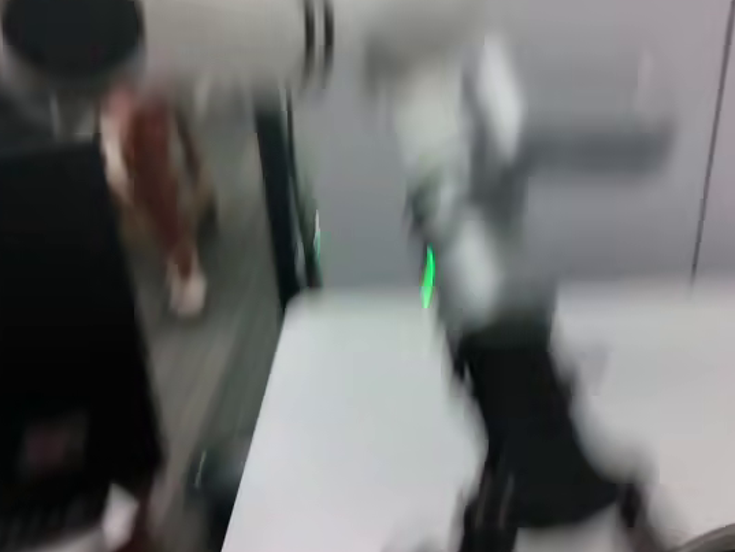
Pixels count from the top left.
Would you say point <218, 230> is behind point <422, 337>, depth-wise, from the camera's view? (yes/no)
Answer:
yes
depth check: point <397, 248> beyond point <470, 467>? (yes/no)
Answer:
yes
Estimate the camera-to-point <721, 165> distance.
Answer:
about 800 mm
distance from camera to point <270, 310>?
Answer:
about 2044 mm
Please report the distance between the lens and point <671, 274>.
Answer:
about 702 mm
